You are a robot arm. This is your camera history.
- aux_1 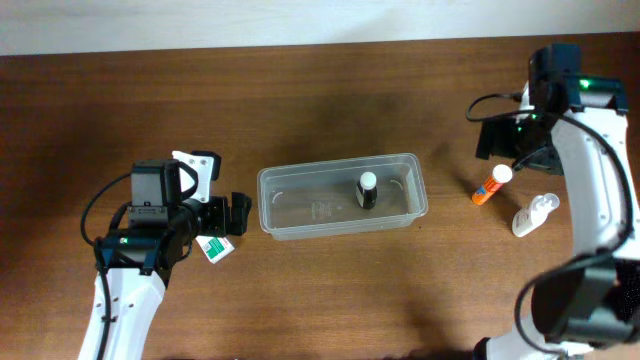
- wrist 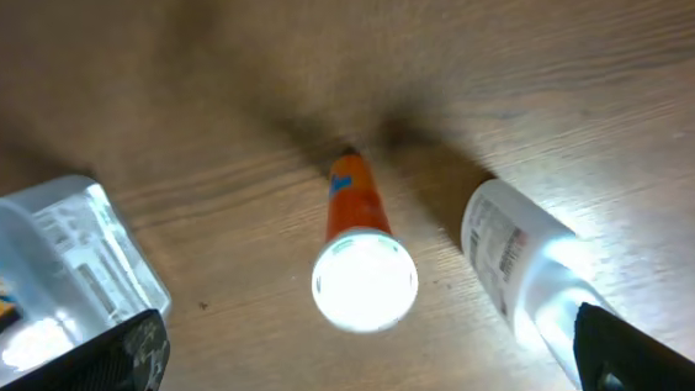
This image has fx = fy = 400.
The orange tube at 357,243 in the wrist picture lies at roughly 127 mm from the camera.
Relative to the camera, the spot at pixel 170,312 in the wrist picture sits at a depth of 291 mm.
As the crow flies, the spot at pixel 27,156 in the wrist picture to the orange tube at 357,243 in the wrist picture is 245 mm.
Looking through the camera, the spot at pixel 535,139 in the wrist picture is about 257 mm away.
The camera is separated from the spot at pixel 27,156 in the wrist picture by 254 mm.
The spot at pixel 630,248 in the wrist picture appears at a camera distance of 283 mm.
